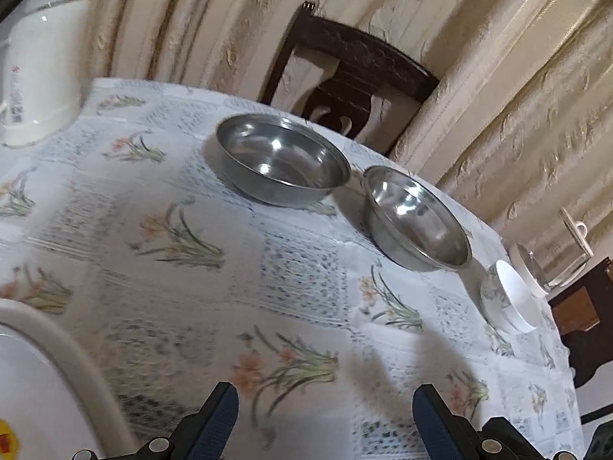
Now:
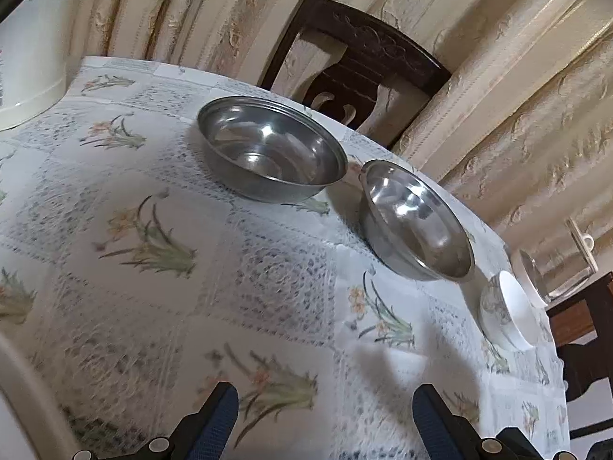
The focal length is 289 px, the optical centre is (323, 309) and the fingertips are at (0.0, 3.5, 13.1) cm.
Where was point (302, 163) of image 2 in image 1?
[310, 172]
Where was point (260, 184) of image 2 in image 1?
[275, 191]
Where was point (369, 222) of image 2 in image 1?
[373, 221]
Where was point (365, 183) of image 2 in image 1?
[367, 187]
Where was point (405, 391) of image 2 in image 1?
[417, 369]
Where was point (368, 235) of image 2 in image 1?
[374, 233]
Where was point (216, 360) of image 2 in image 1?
[248, 340]
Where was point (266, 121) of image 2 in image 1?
[275, 136]
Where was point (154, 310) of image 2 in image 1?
[189, 300]
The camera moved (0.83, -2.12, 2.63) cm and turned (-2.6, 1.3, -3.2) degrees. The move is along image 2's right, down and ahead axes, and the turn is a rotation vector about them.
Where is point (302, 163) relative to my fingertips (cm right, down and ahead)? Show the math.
Match in image 1: (310, 172)
Lens distortion: too large to triangulate
Depth: about 26.3 cm
Right of the camera: about -2.1 cm
Down from the camera: about -14.7 cm
From the fingertips = (right, down, depth) - fingertips = (-2.1, -14.7, 26.3) - (0.0, 3.5, 13.1) = (-2.1, -18.2, 13.2) cm
Would the fingertips close on that exact spot? no
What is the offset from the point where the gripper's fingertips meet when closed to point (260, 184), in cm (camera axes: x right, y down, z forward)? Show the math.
Match in image 1: (275, 191)
Lens distortion: too large to triangulate
Depth: about 19.5 cm
Right of the camera: about -4.7 cm
Down from the camera: about -9.2 cm
From the fingertips = (right, down, depth) - fingertips = (-4.7, -9.2, 19.5) - (0.0, 3.5, 13.1) = (-4.7, -12.7, 6.4) cm
Would the fingertips close on that exact spot? no
